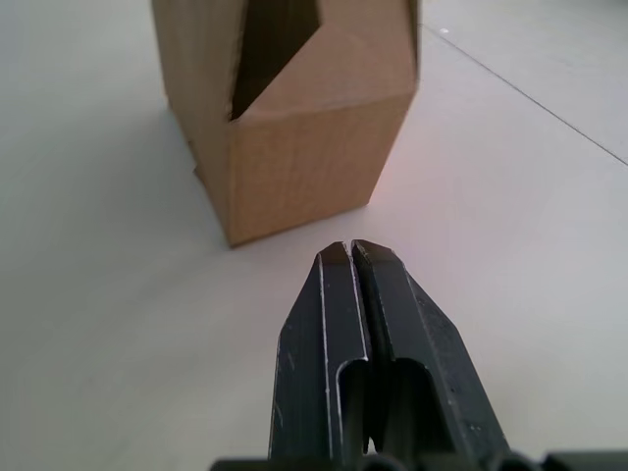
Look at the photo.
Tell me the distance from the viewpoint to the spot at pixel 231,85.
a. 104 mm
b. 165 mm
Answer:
a
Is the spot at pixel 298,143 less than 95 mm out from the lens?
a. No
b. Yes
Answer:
a
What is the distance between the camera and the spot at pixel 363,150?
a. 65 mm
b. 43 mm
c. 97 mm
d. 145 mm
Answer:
d
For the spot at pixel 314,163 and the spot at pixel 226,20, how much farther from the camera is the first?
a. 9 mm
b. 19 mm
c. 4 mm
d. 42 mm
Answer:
d
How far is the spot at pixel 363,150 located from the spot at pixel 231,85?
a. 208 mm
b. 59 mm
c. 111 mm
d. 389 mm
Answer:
b
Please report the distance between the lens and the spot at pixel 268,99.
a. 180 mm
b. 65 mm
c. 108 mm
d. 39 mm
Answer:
c
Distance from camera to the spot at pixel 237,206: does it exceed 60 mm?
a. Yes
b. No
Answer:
a
